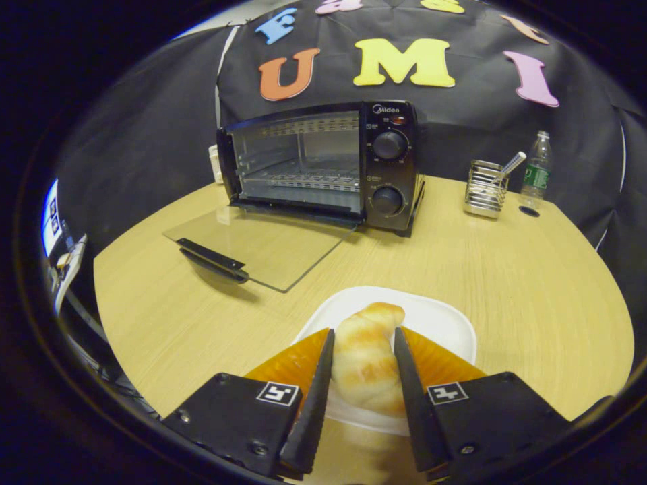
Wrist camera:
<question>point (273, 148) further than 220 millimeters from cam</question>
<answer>Yes.</answer>
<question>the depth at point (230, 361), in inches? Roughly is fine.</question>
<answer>6 inches.</answer>
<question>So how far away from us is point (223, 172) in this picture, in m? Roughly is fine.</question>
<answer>0.34 meters.</answer>
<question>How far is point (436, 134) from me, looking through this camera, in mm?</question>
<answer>546 millimeters.</answer>
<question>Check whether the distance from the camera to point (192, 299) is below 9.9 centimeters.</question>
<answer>No.</answer>
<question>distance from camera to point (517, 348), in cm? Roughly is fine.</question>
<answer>11 centimeters.</answer>
